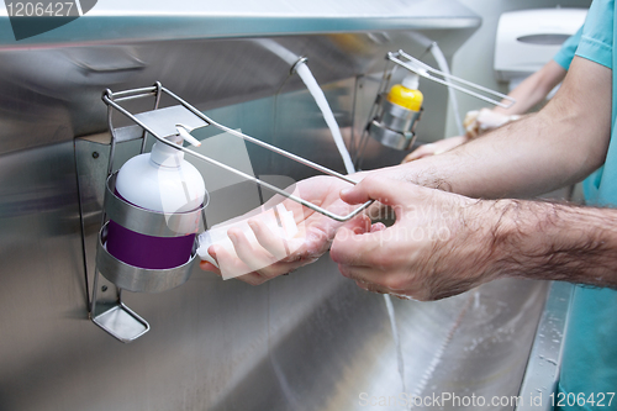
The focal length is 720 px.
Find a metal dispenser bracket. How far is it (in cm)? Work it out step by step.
Pixel: (159, 221)
Edges: (98, 325), (206, 117)
Apparent size = √((206 − 98)² + (325 − 117)²) = 234 px
True size ≈ 18.3 cm
Distance from the camera = focal length × true size / apparent size = 720 × 18.3 / 234 = 56.3 cm
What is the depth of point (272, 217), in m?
0.616
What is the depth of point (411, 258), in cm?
56.1
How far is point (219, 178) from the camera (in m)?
0.566
